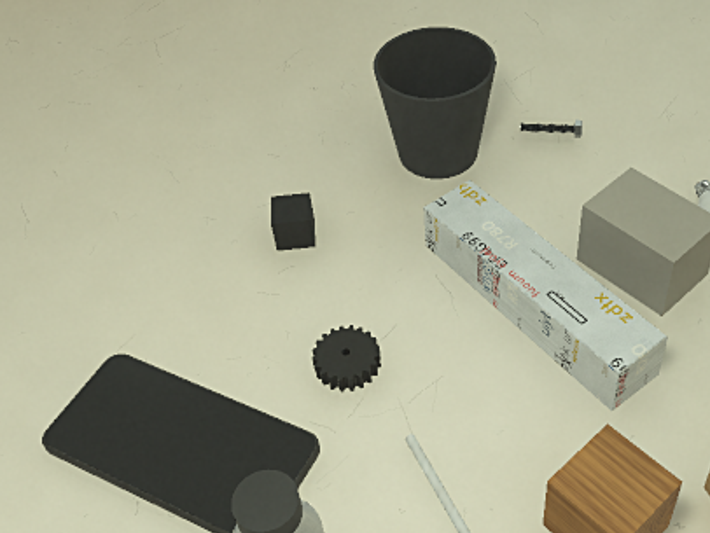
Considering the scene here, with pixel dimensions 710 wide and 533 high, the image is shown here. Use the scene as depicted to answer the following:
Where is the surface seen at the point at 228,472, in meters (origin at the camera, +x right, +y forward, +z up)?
(-0.074, 0.564, -0.120)

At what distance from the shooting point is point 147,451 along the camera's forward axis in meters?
0.579

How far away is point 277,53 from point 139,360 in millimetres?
346

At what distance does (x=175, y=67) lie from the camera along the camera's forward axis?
2.791ft

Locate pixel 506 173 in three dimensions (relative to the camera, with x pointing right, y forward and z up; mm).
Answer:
(116, 720, 71)

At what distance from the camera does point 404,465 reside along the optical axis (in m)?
0.564

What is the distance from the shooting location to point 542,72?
0.799 m

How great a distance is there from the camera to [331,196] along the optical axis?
0.722 metres

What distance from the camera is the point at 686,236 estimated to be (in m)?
0.590

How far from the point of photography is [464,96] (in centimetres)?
65.3

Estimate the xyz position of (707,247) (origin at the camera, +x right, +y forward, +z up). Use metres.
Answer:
(0.229, 0.605, 0.012)

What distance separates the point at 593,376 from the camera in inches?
22.42

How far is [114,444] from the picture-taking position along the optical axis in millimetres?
584

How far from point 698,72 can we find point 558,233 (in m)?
0.227
